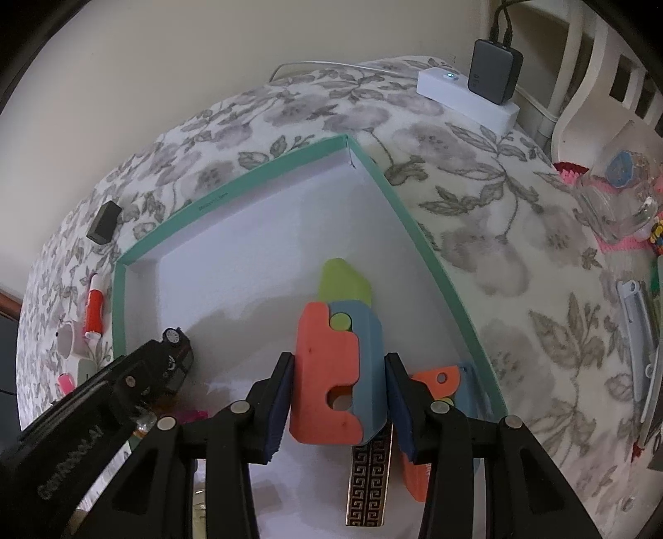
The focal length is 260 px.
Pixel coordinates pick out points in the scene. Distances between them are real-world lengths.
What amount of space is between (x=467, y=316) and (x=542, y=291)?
0.086 metres

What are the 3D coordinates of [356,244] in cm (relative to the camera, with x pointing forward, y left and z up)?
(16.8, -1.4, 3.2)

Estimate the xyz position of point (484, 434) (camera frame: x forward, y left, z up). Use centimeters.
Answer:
(6.4, -4.9, -4.7)

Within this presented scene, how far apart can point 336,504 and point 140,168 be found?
0.480m

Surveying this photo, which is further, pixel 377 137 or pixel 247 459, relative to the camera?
pixel 377 137

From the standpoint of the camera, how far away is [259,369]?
0.150 m

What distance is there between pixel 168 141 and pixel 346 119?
29.1 centimetres

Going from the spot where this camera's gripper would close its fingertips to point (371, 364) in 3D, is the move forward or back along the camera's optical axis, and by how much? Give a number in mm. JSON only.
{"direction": "back", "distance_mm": 23}

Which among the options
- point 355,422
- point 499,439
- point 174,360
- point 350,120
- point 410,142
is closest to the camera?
point 499,439

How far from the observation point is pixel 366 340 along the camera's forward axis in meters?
0.113

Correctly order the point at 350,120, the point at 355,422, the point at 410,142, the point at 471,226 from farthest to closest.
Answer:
1. the point at 350,120
2. the point at 410,142
3. the point at 471,226
4. the point at 355,422

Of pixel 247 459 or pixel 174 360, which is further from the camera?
pixel 174 360

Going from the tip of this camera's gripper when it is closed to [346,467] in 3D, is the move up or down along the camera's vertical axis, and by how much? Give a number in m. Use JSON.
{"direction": "down", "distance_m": 0.065}

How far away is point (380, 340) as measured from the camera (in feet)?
0.384

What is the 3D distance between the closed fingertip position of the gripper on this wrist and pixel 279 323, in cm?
5.0

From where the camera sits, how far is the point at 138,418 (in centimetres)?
8.9

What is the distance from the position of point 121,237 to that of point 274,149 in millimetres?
221

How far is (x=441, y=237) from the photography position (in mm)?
162

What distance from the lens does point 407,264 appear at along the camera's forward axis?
0.514ft

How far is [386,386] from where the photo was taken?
10.8 cm

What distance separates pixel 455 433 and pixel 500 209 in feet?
0.571

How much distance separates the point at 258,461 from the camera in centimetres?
6.5

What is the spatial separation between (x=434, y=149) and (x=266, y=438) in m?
0.240

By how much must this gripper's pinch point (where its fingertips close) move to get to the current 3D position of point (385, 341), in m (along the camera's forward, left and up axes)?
(0.015, -0.028, 0.008)

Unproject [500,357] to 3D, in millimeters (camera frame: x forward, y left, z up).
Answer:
(130, -101, -40)

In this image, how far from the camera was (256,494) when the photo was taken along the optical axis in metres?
0.122

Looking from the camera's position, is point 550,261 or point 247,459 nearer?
point 247,459
